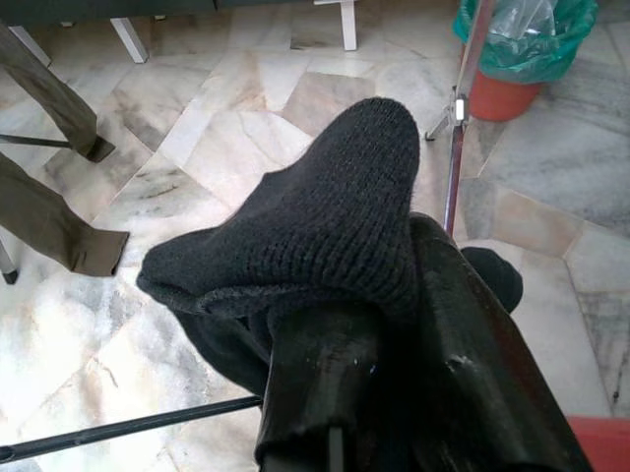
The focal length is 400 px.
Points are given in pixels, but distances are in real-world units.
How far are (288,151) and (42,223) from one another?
622mm

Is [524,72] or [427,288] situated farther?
[524,72]

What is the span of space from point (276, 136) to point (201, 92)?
0.341 metres

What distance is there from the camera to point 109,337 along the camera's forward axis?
3.031ft

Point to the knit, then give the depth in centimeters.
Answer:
(325, 215), 5.9 centimeters

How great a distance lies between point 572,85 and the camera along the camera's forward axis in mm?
1105

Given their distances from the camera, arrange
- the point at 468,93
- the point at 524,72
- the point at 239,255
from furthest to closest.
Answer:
the point at 524,72, the point at 468,93, the point at 239,255

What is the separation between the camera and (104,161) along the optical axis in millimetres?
1200

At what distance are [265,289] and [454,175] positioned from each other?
0.754 metres

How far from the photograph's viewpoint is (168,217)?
1.065m

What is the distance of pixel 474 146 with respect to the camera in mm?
1052

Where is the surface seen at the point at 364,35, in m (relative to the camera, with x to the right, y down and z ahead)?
(0.160, -0.649, 1.322)

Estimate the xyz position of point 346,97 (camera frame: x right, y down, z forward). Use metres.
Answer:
(0.089, -0.399, 1.196)

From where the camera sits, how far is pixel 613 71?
1110 mm

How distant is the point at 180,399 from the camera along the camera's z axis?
838 millimetres

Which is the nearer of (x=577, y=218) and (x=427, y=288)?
(x=427, y=288)

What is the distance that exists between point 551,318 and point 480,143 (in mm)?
474

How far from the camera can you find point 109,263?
1.010 meters
